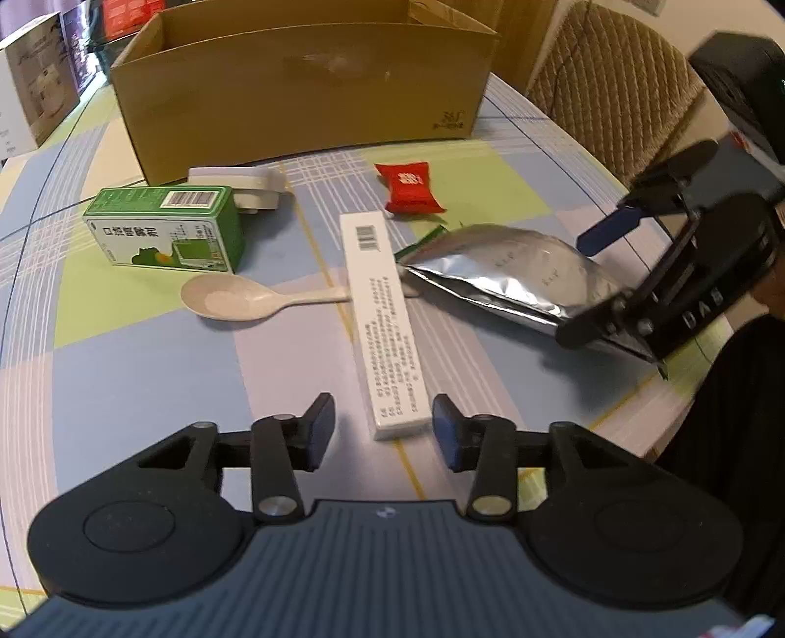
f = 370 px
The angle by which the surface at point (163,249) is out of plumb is 0 deg.
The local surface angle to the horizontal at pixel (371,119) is 88 deg.
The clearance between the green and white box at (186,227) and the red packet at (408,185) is 11 cm.
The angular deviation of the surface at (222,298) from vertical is 71 deg.
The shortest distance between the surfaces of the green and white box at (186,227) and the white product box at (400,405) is 7 cm.
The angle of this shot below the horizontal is 58 deg.
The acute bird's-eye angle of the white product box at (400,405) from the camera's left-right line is 78 deg.
